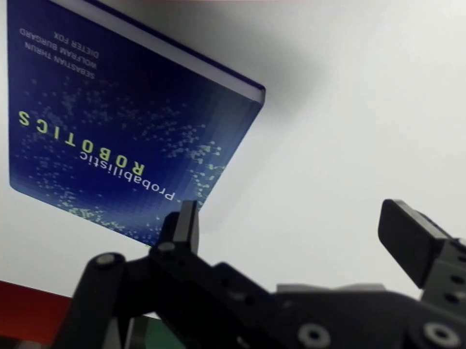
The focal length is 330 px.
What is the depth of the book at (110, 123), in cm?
28.1
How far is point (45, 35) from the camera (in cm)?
25.3
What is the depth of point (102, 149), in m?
0.317
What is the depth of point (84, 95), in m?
0.282
